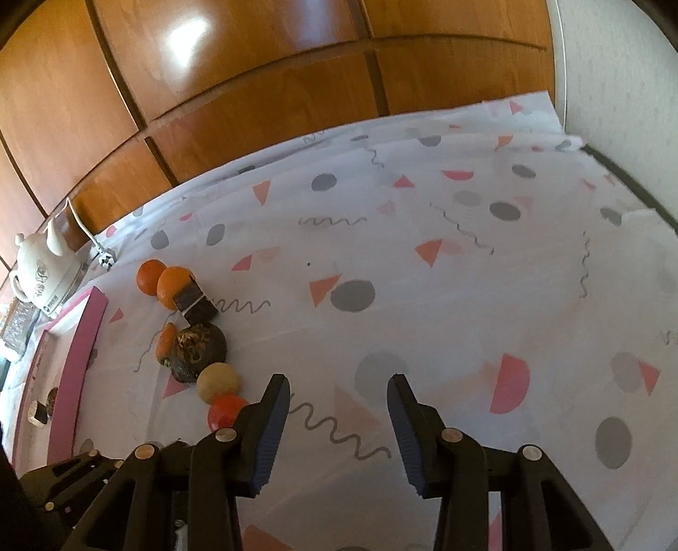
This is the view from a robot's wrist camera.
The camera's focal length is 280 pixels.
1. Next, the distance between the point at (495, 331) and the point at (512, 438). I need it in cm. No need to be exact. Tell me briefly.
Looks like 6 cm.
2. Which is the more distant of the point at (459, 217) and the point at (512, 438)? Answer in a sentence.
The point at (459, 217) is deeper.
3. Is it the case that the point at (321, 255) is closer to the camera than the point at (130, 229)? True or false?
True.
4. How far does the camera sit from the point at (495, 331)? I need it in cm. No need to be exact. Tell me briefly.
Approximately 14 cm.
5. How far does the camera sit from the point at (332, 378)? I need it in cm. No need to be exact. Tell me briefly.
About 15 cm from the camera.
